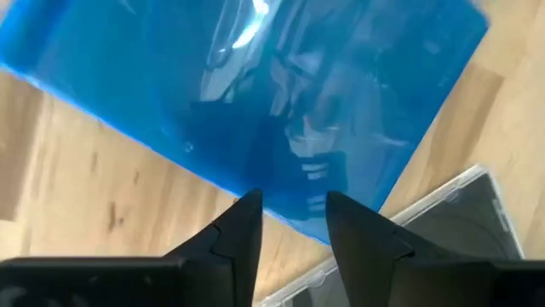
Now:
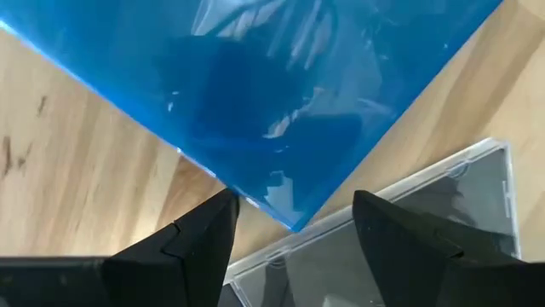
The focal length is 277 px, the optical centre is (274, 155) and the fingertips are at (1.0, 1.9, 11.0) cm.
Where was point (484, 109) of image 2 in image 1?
[466, 144]
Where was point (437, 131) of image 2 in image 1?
[430, 167]
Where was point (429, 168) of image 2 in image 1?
[429, 195]
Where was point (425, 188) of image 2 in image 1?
[427, 212]
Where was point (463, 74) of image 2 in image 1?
[442, 122]
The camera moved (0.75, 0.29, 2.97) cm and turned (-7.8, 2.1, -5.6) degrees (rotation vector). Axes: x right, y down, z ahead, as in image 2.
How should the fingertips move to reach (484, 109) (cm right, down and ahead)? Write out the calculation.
Match in image 1: (466, 144)
Lens distortion: small
Without the rotation = (466, 144) rotated by (7.8, -2.1, 5.6) degrees = (455, 125)
Shift in x = 455 - 484 = -29 px
Pixels from centre = 455 - 274 = 181 px
Depth = (focal length × move right - pixels from centre × move ahead) / shift = (277 × 0.75 - 181 × 2.97) / (-29) = (207.75 - 537.57) / (-29) = -329.82 / (-29) = 11.4 cm
Right of the camera ≈ 8.8 cm
Down from the camera ≈ -1.9 cm
Offset = (right, down, depth) - fingertips = (8.8, -1.9, 11.4) - (1.0, 1.9, 11.0) = (7.8, -3.8, 0.4) cm
Between the fingers? no
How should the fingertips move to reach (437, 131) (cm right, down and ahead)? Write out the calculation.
Match in image 1: (430, 167)
Lens distortion: small
Without the rotation = (430, 167) rotated by (7.8, -2.1, 5.6) degrees = (417, 144)
Shift in x = 417 - 437 = -20 px
Pixels from centre = 417 - 274 = 143 px
Depth = (focal length × move right - pixels from centre × move ahead) / shift = (277 × 0.75 - 143 × 2.97) / (-20) = (207.75 - 424.71) / (-20) = -216.96 / (-20) = 10.8 cm
Right of the camera = (x - centre x) × depth / focal length = (437 - 274) × 10.8 / 277 = 6.4 cm
Down from the camera = (y - centre y) × depth / focal length = (131 - 155) × 10.8 / 277 = -0.9 cm
Offset = (right, down, depth) - fingertips = (6.4, -0.9, 10.8) - (1.0, 1.9, 11.0) = (5.4, -2.8, -0.2) cm
Between the fingers? no
